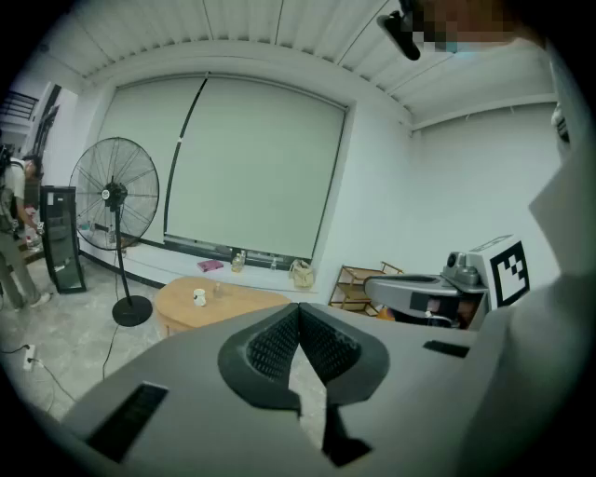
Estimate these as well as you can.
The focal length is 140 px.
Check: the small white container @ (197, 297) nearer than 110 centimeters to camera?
yes
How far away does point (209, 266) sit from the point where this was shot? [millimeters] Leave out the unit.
1247
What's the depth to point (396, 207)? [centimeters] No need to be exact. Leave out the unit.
155
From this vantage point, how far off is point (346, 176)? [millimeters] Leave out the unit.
1324
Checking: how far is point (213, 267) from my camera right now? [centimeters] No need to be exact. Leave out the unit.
126
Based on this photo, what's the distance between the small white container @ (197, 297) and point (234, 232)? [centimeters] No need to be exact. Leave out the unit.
81
